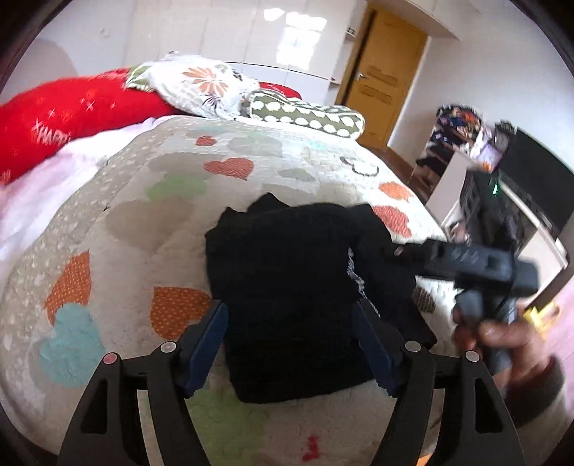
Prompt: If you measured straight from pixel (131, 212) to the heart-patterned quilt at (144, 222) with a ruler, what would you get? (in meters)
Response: They're about 0.035 m apart.

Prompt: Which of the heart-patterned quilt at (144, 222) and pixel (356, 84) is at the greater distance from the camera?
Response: Pixel (356, 84) is deeper.

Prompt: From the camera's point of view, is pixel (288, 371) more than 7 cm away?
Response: Yep.

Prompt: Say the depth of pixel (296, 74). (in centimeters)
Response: Close to 158.6 cm.

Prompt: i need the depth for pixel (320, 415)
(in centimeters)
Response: 13.9 cm.

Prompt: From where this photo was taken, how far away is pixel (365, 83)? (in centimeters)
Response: Roughly 203.5 cm.

